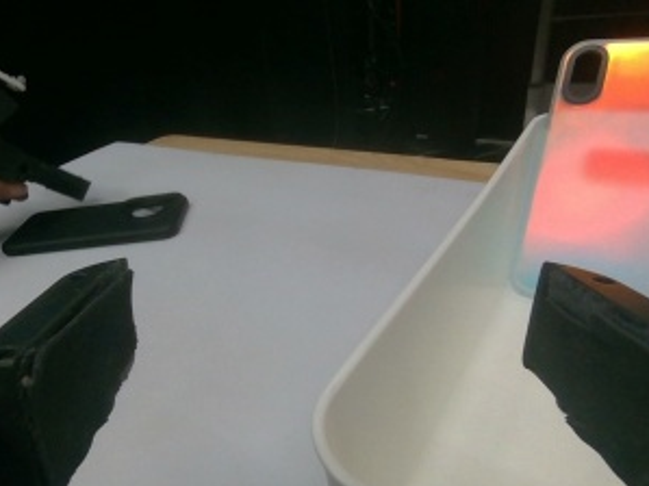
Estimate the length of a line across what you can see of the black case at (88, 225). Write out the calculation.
Real size ≈ 16.6 cm
Endpoints: (12, 235), (184, 214)
Apparent size = √((184 − 12)² + (235 − 214)²) = 173 px
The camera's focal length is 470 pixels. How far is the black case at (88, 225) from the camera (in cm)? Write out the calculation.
Distance from the camera = focal length × real size ÷ apparent size = 470 × 16.6 ÷ 173 = 45.1 cm
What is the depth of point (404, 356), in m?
0.156
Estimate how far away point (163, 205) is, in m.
0.459
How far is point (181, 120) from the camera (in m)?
1.639
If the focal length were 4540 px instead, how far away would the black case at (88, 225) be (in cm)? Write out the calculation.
Distance from the camera = focal length × real size ÷ apparent size = 4540 × 16.6 ÷ 173 = 435.6 cm
